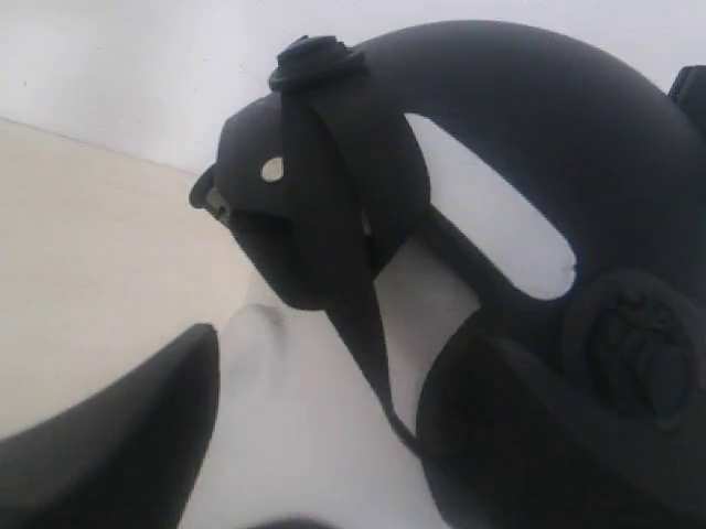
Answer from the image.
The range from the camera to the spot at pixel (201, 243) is 0.620 m.
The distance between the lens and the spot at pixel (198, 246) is 0.614 m.
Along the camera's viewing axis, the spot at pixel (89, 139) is 0.602 m out.
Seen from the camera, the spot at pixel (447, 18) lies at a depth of 0.578 m.
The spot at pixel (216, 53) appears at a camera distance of 0.559 m.
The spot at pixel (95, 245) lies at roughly 0.532 m from the camera.
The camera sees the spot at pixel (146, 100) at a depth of 0.581 m.
